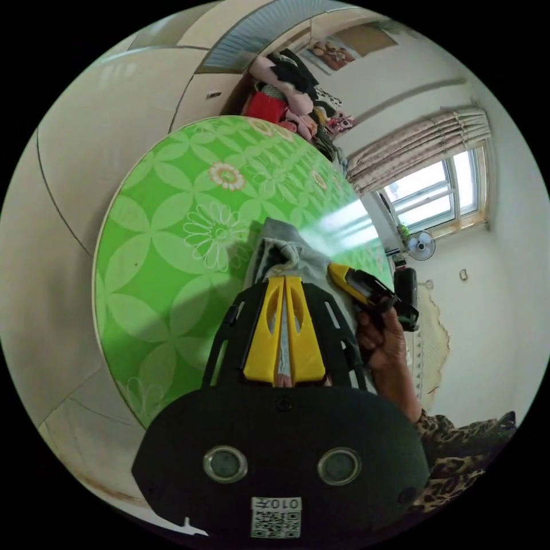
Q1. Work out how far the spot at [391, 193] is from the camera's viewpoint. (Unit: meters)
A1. 2.099 m

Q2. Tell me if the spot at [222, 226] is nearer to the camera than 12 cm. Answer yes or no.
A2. No

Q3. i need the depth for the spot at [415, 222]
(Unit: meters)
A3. 2.326 m

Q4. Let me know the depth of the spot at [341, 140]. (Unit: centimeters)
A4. 136.2 cm

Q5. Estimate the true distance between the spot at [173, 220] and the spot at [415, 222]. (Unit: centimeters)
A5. 369.2 cm

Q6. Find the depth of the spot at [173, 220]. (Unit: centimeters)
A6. 15.8 cm

